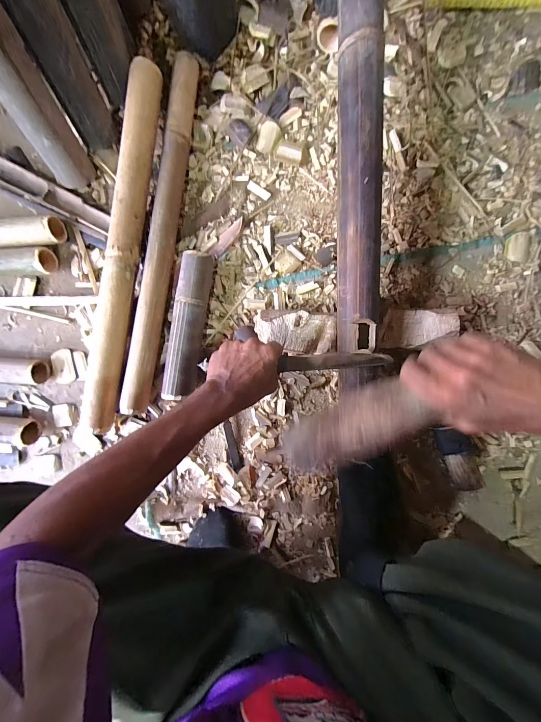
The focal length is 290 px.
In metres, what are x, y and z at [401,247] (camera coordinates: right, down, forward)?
(0.240, -0.208, 0.536)

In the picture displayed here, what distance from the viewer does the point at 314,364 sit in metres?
0.44

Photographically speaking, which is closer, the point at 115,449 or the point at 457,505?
the point at 115,449

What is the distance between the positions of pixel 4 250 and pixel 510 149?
36.79 inches

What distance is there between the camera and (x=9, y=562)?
217 millimetres

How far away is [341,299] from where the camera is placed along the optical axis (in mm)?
453

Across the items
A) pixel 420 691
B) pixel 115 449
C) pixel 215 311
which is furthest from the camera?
pixel 215 311

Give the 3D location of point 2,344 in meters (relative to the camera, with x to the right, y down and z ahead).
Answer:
(-0.553, -0.033, 0.601)

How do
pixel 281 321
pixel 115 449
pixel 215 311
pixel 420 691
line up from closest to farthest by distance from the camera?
pixel 420 691, pixel 115 449, pixel 281 321, pixel 215 311

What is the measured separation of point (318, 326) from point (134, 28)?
66.8cm

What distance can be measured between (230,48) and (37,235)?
0.51 metres

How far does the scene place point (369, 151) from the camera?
1.348ft

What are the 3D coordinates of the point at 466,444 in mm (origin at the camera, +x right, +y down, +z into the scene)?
(331, 141, 492)

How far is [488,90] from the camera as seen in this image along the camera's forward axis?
1.691ft

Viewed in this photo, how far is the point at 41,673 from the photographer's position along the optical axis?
0.576 ft

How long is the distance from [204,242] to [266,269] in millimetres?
130

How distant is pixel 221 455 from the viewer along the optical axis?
566 millimetres

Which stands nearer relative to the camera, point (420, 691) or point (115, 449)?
point (420, 691)

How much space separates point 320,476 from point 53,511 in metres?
0.41

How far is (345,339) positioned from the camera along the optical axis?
45.7 centimetres

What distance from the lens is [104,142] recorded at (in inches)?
21.44

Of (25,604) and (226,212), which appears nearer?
(25,604)

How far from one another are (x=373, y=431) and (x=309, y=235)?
0.39 meters
